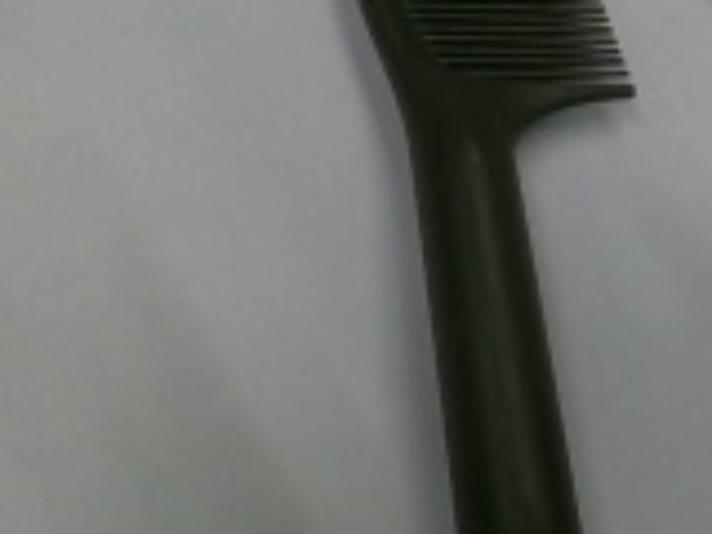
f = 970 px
Prompt: What's the depth to the spot at pixel (384, 46)?
A: 272 millimeters B: 399 millimeters C: 186 millimeters
Response: C: 186 millimeters

Prompt: What's the depth to the spot at pixel (37, 398)?
A: 49 millimeters B: 73 millimeters C: 164 millimeters D: 109 millimeters
Response: C: 164 millimeters

Prompt: What's the depth to the spot at pixel (327, 509)?
A: 320 millimeters B: 159 millimeters C: 79 millimeters
Response: B: 159 millimeters

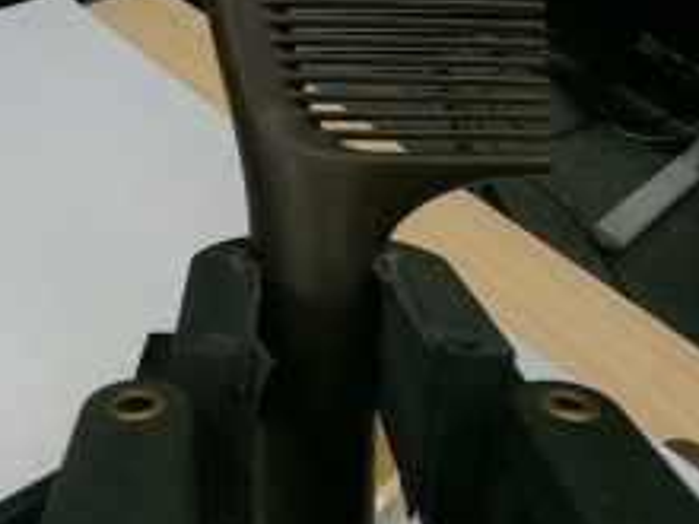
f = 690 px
Prompt: What's the depth to the spot at pixel (303, 109)?
A: 38 millimeters B: 83 millimeters C: 18 millimeters D: 181 millimeters
Response: B: 83 millimeters

Prompt: What's the depth to the spot at pixel (360, 182)?
A: 82 millimeters B: 173 millimeters
Response: A: 82 millimeters

Prompt: What's the depth to the spot at pixel (554, 309)?
A: 789 millimeters B: 423 millimeters
Response: B: 423 millimeters

